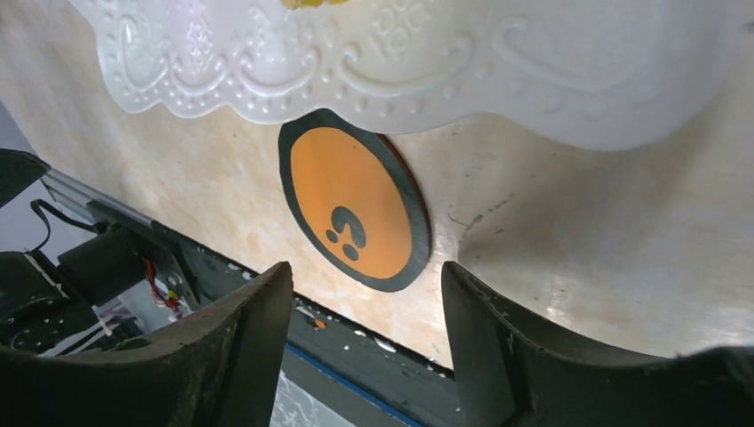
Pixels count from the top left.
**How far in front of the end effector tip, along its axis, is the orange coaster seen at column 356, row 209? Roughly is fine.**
About 3 centimetres

